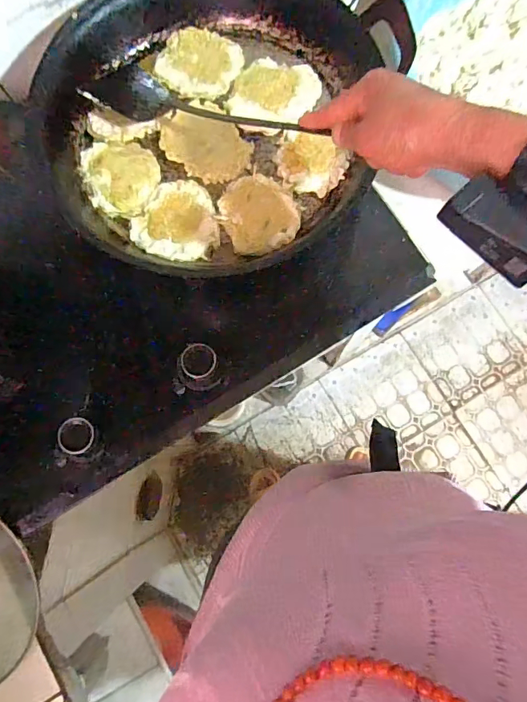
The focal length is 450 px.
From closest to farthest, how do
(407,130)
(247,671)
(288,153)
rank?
(247,671)
(407,130)
(288,153)

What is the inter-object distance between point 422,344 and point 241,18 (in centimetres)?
103.8

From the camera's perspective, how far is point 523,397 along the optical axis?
1.31 m

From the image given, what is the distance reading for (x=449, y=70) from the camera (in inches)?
23.06

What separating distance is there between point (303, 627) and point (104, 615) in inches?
29.29

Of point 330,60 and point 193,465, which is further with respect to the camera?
point 193,465

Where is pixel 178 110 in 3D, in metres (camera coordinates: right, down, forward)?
(-0.095, -0.269, 0.513)

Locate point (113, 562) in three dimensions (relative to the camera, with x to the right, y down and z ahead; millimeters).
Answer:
(-279, 396, 847)

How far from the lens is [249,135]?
512 millimetres

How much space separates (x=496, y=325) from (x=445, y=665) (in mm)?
1354

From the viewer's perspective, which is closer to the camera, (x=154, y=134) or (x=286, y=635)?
(x=286, y=635)

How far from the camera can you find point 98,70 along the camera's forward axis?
0.53m

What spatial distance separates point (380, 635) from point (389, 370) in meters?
1.19

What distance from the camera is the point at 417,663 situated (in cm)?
18.3

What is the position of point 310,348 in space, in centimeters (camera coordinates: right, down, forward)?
(5.8, -0.2, 55.1)

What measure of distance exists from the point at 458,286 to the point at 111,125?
44.46 inches

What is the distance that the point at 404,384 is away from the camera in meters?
1.34

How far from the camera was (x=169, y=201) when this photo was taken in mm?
494

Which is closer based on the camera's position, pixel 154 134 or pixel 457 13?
pixel 154 134

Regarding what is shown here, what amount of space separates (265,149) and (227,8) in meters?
0.18

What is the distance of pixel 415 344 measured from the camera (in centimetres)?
135.9

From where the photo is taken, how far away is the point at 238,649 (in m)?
0.23

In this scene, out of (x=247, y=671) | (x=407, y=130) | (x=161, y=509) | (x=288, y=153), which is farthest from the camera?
(x=161, y=509)
